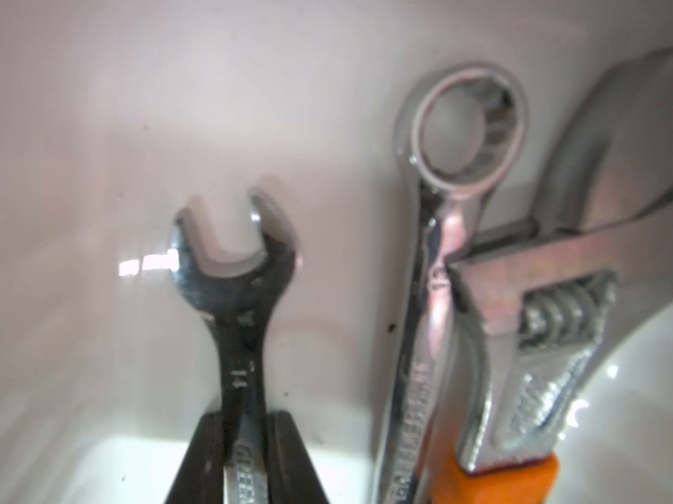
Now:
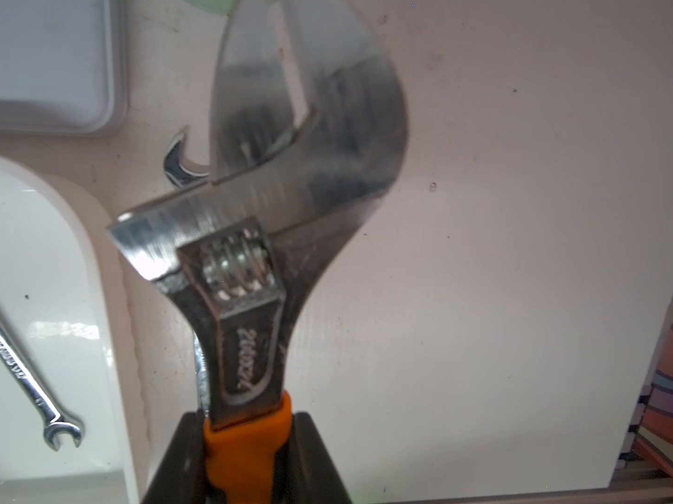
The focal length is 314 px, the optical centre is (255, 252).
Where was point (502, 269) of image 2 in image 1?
out of view
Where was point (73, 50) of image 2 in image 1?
out of view
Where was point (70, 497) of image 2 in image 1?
out of view
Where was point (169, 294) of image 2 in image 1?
moved
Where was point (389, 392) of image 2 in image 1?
out of view
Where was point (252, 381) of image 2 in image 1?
moved
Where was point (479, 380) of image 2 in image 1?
out of view
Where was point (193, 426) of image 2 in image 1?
on the gripper
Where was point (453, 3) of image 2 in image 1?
out of view
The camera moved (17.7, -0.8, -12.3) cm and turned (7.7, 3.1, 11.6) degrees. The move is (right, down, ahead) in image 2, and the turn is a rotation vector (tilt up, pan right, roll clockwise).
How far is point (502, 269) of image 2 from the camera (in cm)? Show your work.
Match in image 1: out of view, so can't triangulate
Estimated depth ≈ 23.6 cm
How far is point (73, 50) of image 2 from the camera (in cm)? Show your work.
Match in image 1: out of view, so can't triangulate
Estimated depth ≈ 15.8 cm
